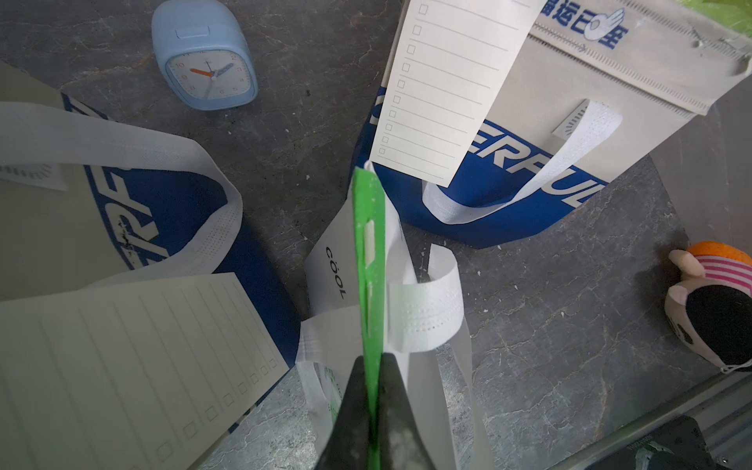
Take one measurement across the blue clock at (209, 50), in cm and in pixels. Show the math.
Real size ~ 9.2 cm
Opposite edges: (158, 65), (245, 41)
Size in pixels = sqrt((245 - 158)**2 + (65 - 41)**2) = 90 px
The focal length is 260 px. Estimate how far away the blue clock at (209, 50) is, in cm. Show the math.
Distance = focal length * real size / size in pixels = 260 * 9.2 / 90 = 26.6 cm
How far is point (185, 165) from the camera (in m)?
0.202
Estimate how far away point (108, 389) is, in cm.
9.1
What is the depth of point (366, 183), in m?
0.088
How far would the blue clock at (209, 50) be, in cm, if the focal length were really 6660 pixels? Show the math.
Distance = focal length * real size / size in pixels = 6660 * 9.2 / 90 = 680.8 cm
